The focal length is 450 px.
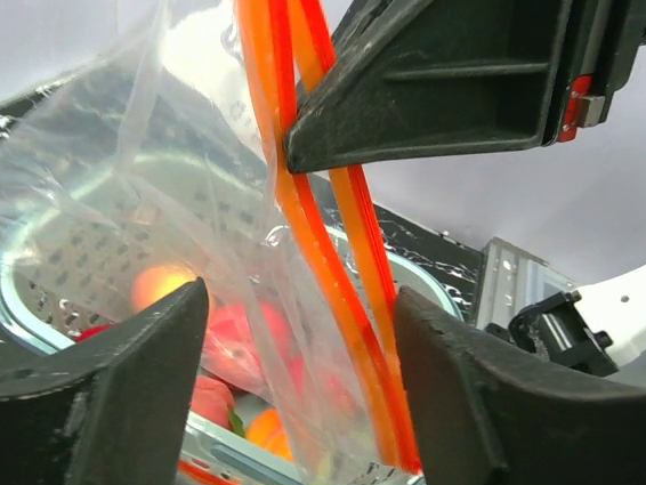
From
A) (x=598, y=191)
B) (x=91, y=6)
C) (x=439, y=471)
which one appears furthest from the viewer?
(x=91, y=6)

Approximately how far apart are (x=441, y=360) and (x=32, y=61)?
0.786 m

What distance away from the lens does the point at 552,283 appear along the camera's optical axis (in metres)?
0.695

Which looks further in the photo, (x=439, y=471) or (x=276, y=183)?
(x=276, y=183)

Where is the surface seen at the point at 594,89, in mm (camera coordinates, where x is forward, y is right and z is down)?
(138, 82, -46)

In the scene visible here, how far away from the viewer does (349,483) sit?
226mm

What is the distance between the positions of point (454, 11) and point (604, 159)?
1.942 ft

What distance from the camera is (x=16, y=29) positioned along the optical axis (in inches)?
23.80

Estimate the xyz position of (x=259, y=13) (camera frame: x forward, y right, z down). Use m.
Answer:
(0.105, -0.015, -0.054)

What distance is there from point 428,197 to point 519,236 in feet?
0.501

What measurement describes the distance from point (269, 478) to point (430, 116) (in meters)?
0.186

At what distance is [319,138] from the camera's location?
120 millimetres

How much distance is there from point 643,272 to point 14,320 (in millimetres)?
473

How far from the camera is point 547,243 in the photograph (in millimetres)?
702

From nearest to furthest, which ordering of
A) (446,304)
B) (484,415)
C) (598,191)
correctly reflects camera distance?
1. (484,415)
2. (446,304)
3. (598,191)

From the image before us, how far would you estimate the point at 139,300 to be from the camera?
383mm

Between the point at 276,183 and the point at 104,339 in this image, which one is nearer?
the point at 104,339

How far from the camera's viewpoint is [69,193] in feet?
0.969

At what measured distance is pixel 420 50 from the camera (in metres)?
0.123

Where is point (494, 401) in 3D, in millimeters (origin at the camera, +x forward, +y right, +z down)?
(67, 25, 23)

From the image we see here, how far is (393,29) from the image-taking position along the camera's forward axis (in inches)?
4.55

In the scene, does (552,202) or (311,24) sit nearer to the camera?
(311,24)

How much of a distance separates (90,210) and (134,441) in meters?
0.275
